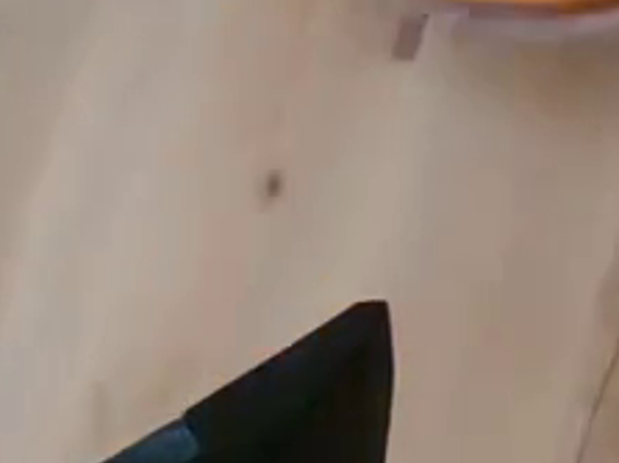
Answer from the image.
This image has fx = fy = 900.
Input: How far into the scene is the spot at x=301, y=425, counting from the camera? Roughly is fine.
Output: Approximately 76 mm.
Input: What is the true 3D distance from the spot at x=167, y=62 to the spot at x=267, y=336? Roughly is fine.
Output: Approximately 114 mm.
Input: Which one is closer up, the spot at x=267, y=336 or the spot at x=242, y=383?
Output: The spot at x=242, y=383.
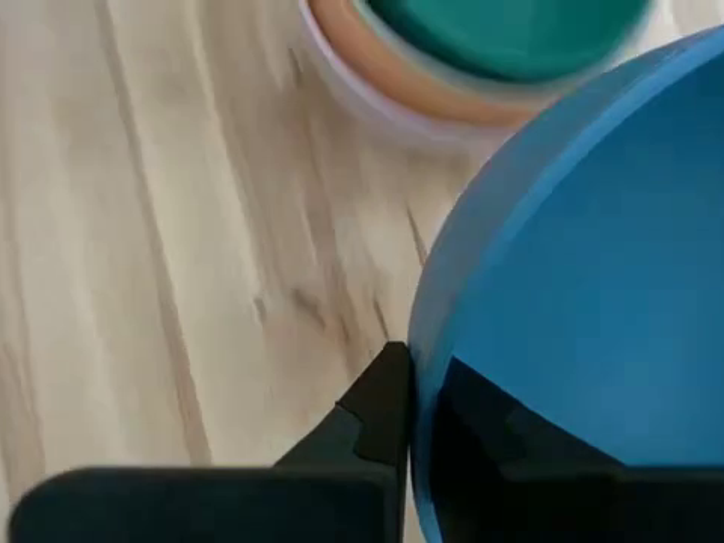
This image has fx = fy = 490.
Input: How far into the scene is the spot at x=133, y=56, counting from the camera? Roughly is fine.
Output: Approximately 298 mm.
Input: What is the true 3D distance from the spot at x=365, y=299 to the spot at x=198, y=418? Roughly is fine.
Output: Approximately 122 mm.
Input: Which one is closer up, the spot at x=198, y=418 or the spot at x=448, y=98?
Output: The spot at x=448, y=98.
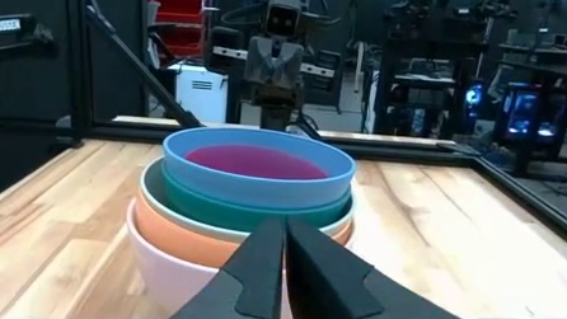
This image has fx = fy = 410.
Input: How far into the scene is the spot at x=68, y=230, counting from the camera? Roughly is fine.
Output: Approximately 443 mm.
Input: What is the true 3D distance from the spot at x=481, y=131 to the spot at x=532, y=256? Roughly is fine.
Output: Approximately 3730 mm.
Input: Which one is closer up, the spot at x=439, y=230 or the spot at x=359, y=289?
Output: The spot at x=359, y=289.
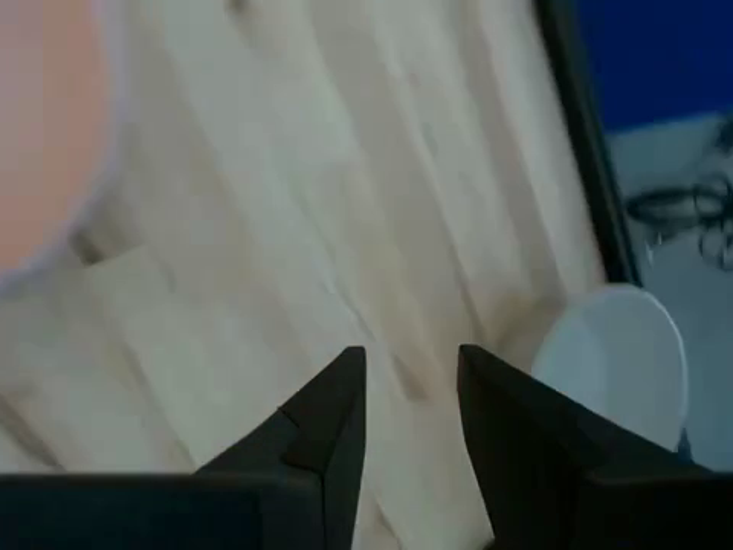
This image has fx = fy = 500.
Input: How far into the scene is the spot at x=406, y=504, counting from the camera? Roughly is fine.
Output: Approximately 358 mm.
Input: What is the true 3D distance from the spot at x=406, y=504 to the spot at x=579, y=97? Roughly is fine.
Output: Approximately 342 mm.
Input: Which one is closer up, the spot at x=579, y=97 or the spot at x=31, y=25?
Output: The spot at x=31, y=25.
